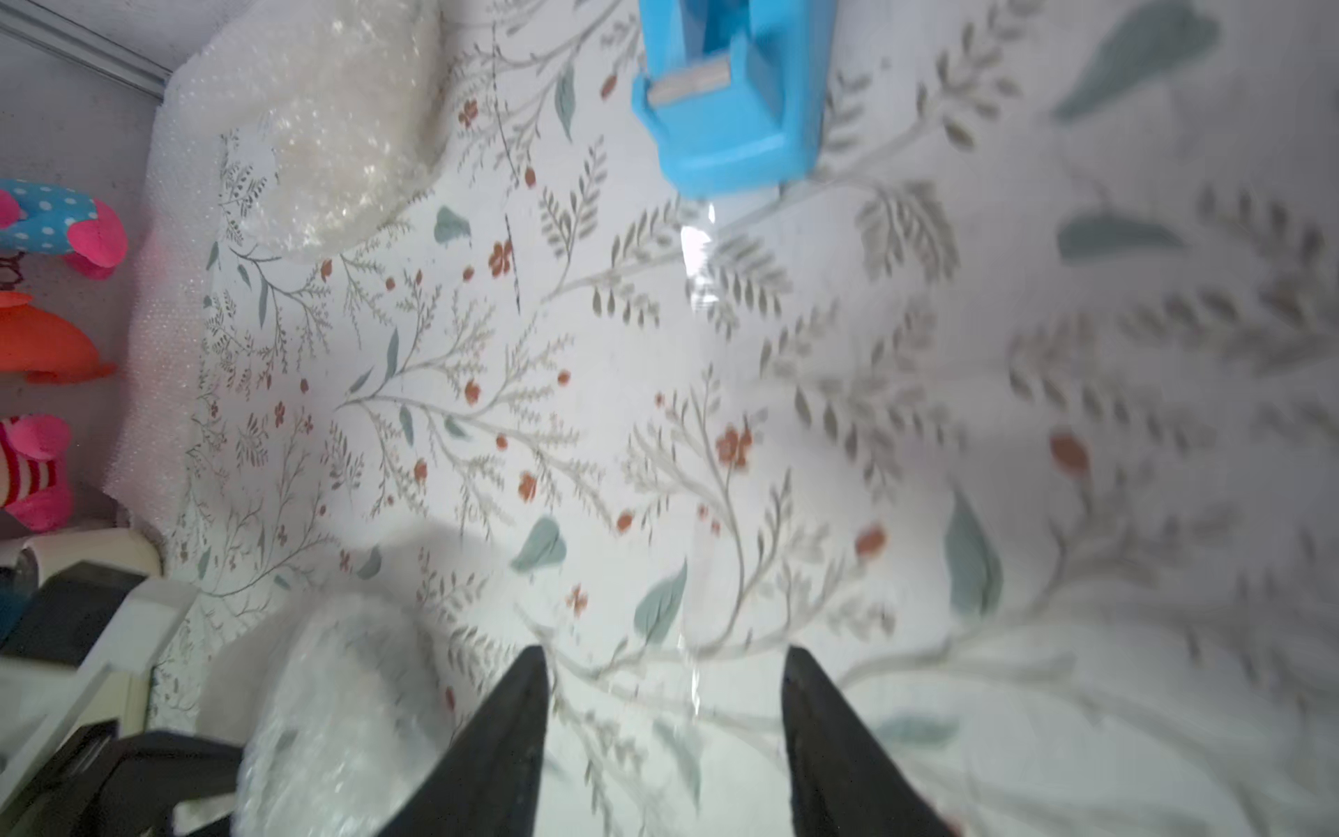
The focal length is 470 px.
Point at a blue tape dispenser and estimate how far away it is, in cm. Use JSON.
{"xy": [727, 94], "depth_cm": 12.4}
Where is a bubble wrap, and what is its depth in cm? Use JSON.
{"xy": [332, 71], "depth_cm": 22.6}
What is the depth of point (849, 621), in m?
0.135
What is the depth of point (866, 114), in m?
0.141
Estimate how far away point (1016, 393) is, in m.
0.118
